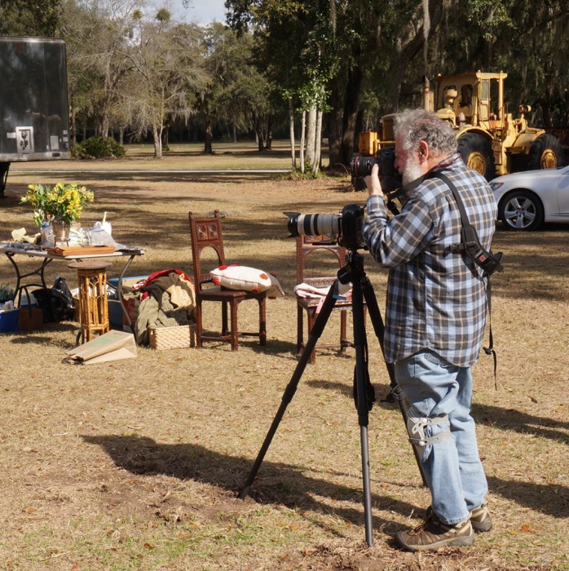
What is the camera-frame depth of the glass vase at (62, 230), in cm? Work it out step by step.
Opposite edges: (60, 217), (60, 243)
True size parallel to the image plane: about 22.9 cm
Size in pixels = 243 - 217 = 26 px
Focal length: about 900 px
Depth = focal length * true size / size in pixels = 900 * 22.9 / 26 = 792.7 cm
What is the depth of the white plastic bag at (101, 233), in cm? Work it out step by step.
Opposite edges: (87, 241), (116, 241)
True size parallel to the image plane: about 26.0 cm
Size in pixels = 116 - 87 = 29 px
Depth = focal length * true size / size in pixels = 900 * 26.0 / 29 = 806.9 cm
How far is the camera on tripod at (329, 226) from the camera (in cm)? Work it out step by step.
Opposite edges: (287, 230), (363, 220)
True size parallel to the image plane: about 33.0 cm
Size in pixels = sqrt((363 - 287)^2 + (230 - 220)^2) = 77 px
Depth = focal length * true size / size in pixels = 900 * 33.0 / 77 = 385.7 cm
